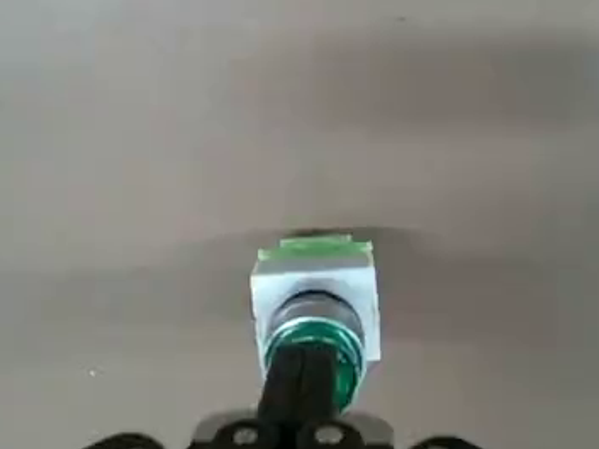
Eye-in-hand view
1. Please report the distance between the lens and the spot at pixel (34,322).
Somewhere near 248 mm.
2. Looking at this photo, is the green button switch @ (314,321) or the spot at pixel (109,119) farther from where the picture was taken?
Looks like the spot at pixel (109,119).
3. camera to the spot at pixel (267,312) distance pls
193 mm from the camera.
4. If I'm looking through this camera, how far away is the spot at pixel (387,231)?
Around 232 mm.
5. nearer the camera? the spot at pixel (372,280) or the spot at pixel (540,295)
Pretty sure it's the spot at pixel (372,280).
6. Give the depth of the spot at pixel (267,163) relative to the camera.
I'd say 227 mm.
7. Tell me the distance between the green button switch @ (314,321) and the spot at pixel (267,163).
~69 mm
